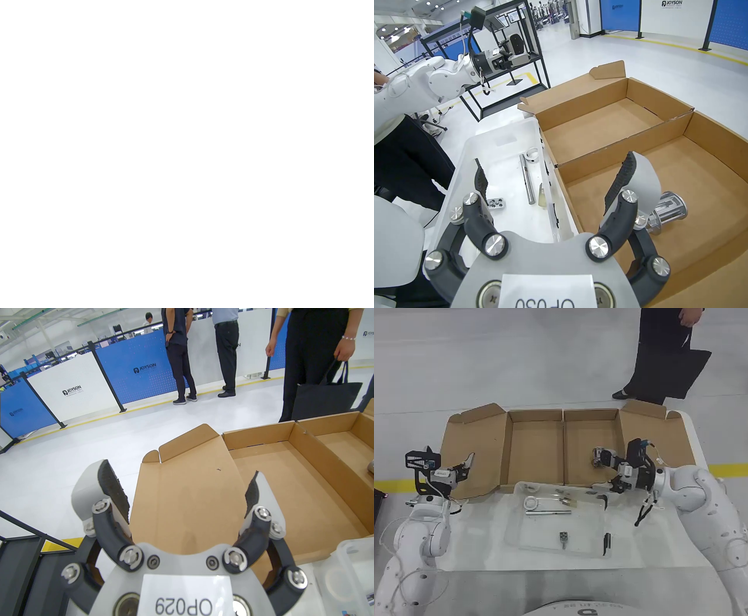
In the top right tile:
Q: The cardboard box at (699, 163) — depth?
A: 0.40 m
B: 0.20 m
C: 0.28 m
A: C: 0.28 m
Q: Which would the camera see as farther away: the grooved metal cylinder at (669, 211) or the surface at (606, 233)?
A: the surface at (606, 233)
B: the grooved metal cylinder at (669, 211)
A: B: the grooved metal cylinder at (669, 211)
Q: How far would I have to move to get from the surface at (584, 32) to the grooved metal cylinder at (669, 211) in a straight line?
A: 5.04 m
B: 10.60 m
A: A: 5.04 m
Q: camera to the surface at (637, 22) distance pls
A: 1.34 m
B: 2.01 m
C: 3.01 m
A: C: 3.01 m
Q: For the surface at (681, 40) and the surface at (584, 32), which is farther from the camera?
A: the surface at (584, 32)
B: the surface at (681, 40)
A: A: the surface at (584, 32)
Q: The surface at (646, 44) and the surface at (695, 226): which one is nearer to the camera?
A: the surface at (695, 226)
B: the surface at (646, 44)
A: A: the surface at (695, 226)
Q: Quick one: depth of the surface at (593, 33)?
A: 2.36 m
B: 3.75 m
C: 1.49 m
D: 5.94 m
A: B: 3.75 m
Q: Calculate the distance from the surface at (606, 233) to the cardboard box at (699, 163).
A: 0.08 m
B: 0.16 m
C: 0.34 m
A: C: 0.34 m
